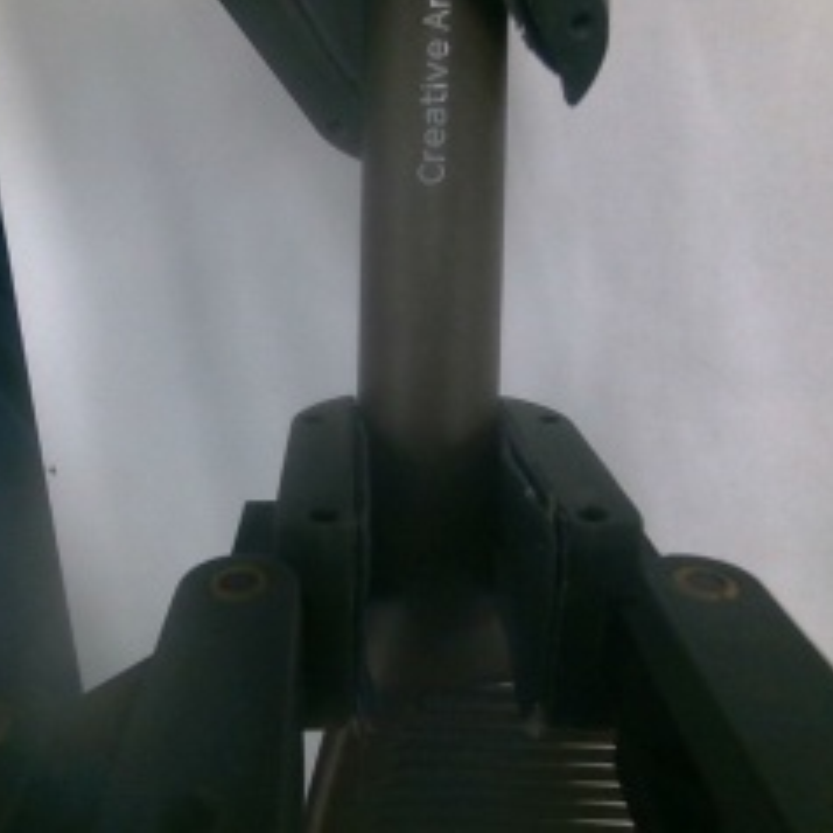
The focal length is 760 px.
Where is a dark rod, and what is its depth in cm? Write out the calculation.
Location: (435, 33)
Edges: (360, 290), (497, 293)
Size in pixels = √((497 - 360)² + (293 - 290)²) = 137 px
Real size ≈ 1.5 cm
Distance = focal length · real size / size in pixels = 760 · 1.5 / 137 = 8.3 cm
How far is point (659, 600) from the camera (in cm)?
6.5
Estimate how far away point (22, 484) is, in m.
0.260
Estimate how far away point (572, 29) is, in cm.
8.4
